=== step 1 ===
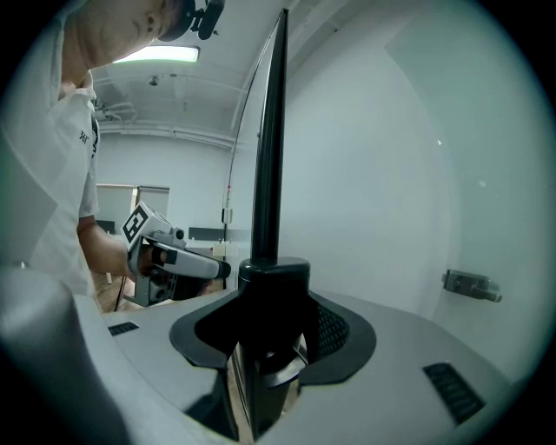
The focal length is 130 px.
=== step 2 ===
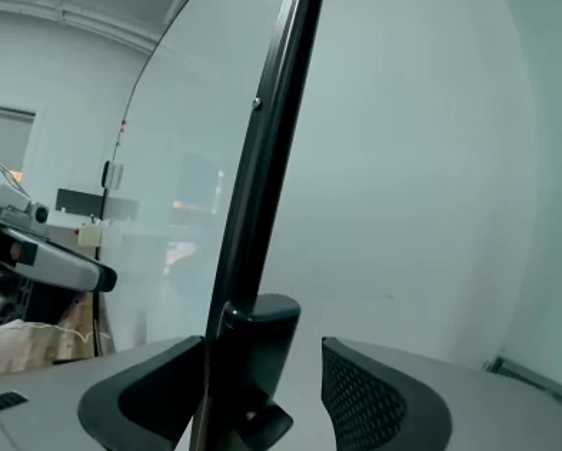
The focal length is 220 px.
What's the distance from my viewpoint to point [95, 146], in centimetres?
The camera is 179 cm from point [95, 146].
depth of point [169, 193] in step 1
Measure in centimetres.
Its depth is about 206 cm.
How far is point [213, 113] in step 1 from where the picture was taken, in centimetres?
That's 214 cm.
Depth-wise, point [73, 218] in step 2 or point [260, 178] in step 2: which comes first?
Should be point [260, 178] in step 2.
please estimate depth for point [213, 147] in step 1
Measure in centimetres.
243 cm, roughly.
